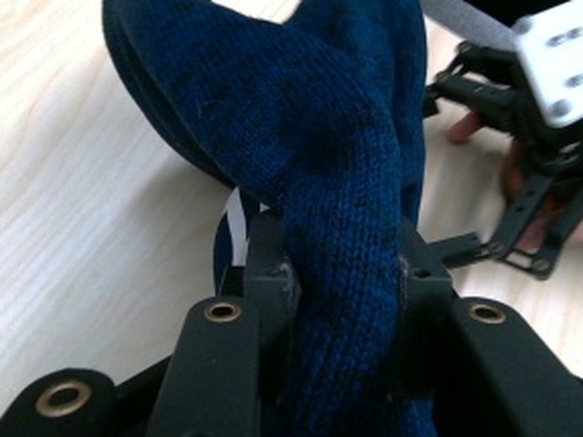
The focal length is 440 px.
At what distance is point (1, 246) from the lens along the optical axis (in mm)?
209

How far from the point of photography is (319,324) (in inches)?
3.11

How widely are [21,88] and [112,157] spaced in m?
0.07

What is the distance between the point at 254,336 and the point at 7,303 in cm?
18.4

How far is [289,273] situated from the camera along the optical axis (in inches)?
3.25

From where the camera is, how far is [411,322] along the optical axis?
0.264 feet

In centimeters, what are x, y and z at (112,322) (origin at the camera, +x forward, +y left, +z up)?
(20.9, 8.6, -5.0)

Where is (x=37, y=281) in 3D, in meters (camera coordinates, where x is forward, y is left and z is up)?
(0.207, 0.121, -0.030)

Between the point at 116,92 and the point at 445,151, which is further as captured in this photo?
the point at 445,151

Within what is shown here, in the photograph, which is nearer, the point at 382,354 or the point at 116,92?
the point at 382,354

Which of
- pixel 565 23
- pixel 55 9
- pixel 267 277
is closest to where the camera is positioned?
pixel 267 277

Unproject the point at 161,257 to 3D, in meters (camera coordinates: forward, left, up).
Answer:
(0.228, 0.068, -0.020)

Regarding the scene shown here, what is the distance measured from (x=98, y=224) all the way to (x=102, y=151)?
0.04m

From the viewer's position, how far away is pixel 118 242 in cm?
22.5

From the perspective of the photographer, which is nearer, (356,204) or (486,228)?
(356,204)

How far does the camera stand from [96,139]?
244 millimetres

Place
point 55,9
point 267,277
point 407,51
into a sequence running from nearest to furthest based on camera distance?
point 267,277 → point 407,51 → point 55,9

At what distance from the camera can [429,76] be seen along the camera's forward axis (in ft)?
1.12

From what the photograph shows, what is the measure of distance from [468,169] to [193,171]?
0.19 meters

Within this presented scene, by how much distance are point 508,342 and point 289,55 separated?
0.243 ft

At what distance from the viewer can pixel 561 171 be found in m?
0.23

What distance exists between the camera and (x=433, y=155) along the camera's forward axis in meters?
0.31

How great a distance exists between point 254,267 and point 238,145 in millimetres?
35
